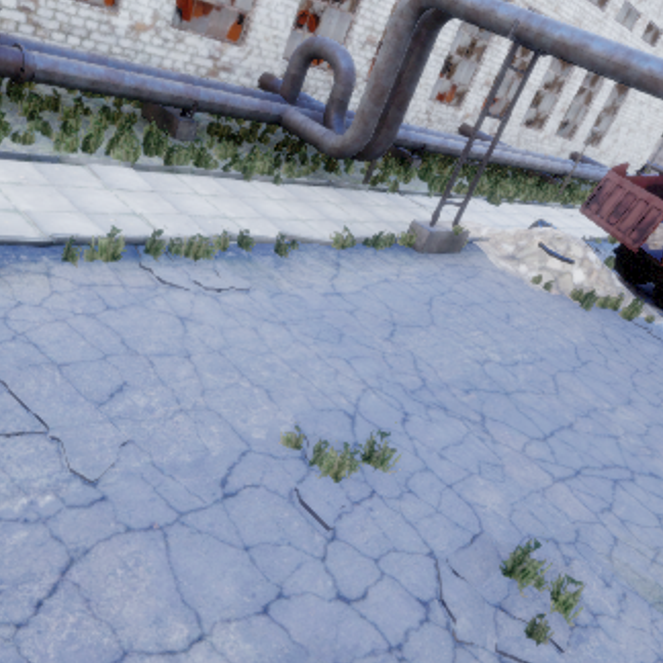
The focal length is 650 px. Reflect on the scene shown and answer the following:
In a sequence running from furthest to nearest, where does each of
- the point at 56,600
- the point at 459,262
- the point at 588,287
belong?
the point at 588,287 > the point at 459,262 > the point at 56,600

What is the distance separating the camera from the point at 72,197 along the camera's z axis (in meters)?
10.8

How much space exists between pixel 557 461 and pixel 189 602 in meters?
5.90

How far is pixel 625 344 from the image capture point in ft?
49.0

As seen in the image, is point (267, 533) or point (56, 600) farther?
point (267, 533)

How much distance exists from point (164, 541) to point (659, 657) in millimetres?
4981

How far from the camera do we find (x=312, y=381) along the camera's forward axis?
28.1ft

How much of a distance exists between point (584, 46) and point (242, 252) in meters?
7.54

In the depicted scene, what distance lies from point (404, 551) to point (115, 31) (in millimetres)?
16839

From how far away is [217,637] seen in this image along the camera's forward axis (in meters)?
4.91

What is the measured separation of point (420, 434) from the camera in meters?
8.42

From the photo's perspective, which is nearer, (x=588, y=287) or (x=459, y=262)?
(x=459, y=262)

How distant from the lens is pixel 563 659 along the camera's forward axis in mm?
5916

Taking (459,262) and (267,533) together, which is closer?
(267,533)

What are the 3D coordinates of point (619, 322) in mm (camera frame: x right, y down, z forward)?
(7133, -222, 16361)

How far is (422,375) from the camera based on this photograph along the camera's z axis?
990 centimetres

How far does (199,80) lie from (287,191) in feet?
13.1

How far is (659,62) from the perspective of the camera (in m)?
11.7

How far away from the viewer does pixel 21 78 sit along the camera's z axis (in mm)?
12612

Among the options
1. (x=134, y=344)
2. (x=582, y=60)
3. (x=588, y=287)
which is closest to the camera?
(x=134, y=344)

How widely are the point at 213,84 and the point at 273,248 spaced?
722 centimetres

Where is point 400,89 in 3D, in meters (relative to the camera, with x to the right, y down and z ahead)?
(1.70, -6.03, 16.34)

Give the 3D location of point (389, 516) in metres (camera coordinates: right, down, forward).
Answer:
(0.60, 1.93, 6.83)
